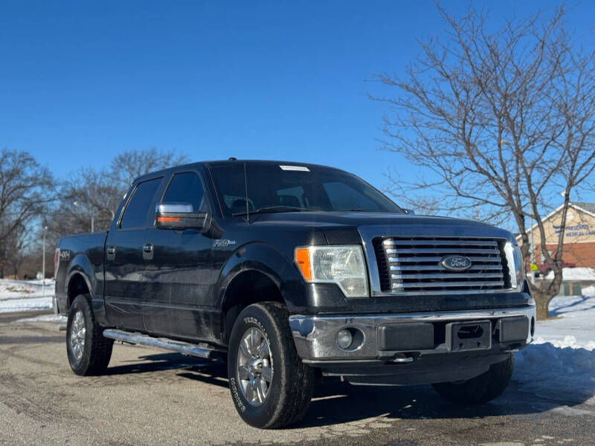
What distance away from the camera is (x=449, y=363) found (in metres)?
4.42

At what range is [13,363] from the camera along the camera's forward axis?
8211 millimetres

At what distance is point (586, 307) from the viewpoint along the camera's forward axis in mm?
18938

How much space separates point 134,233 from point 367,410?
2780 mm

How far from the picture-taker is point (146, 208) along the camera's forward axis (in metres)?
6.68

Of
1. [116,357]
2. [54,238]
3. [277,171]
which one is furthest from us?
[54,238]

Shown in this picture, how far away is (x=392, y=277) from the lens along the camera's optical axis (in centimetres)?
426

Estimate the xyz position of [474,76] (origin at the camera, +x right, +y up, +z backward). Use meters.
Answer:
(3.37, 2.78, -12.94)

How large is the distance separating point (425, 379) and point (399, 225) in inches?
39.6

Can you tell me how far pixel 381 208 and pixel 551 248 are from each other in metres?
18.2

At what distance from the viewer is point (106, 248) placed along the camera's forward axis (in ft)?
22.8

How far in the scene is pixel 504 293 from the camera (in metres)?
4.71

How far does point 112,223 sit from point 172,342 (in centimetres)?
199

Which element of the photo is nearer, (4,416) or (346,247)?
(346,247)

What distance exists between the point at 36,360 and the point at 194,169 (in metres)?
4.03

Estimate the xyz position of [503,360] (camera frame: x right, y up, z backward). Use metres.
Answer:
(1.50, -1.01, -4.97)

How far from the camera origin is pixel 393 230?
435 cm

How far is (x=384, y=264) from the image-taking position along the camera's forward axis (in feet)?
14.1

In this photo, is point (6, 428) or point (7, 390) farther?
point (7, 390)

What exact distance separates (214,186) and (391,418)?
235cm

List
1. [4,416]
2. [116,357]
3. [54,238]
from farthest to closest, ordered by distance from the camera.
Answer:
[54,238] > [116,357] > [4,416]

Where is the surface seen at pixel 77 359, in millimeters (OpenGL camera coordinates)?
(-2358, -1464, -7309)
